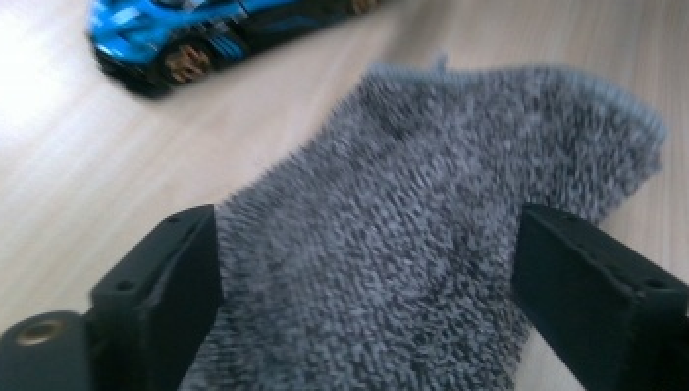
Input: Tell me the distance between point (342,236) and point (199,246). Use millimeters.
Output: 57
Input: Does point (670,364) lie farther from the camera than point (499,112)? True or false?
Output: false
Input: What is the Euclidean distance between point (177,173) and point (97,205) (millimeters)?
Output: 31
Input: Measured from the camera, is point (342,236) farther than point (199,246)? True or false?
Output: true
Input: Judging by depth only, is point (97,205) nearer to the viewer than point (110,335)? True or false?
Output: false
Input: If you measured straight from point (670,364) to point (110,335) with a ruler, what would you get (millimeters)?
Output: 83
